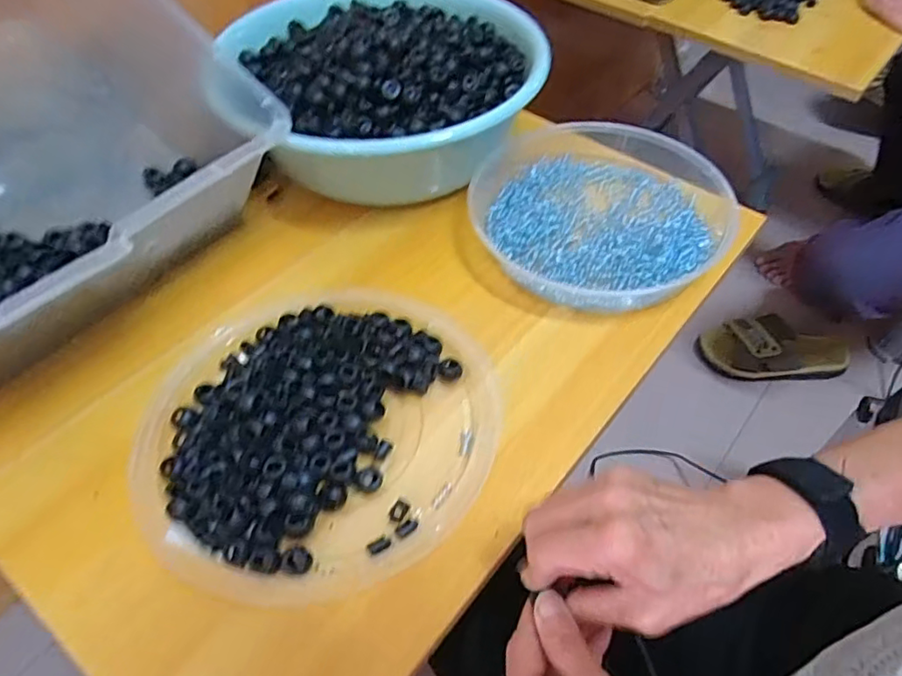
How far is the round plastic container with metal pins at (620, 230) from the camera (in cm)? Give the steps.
Opposite edges: (468, 216), (739, 216)
True size ≈ 24.8 cm
Size in pixels = 739 - 468 = 271 px
Focal length ≈ 580 px
Distance = focal length * true size / size in pixels = 580 * 24.8 / 271 = 53.1 cm
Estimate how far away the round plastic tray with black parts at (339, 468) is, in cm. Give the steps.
Opposite edges: (133, 447), (497, 447)
True size ≈ 25.2 cm
Size in pixels = 497 - 133 = 364 px
Distance = focal length * true size / size in pixels = 580 * 25.2 / 364 = 40.2 cm
